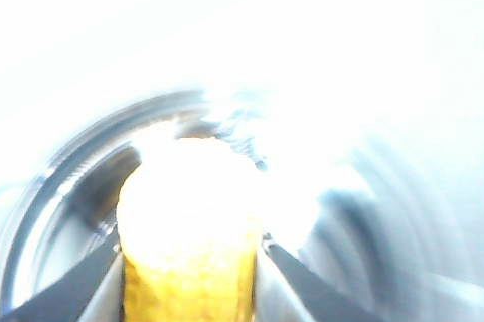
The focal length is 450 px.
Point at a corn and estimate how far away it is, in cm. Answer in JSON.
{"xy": [187, 213], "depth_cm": 11.2}
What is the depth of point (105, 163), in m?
0.287
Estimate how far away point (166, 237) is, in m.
0.110
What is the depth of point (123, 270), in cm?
11.6
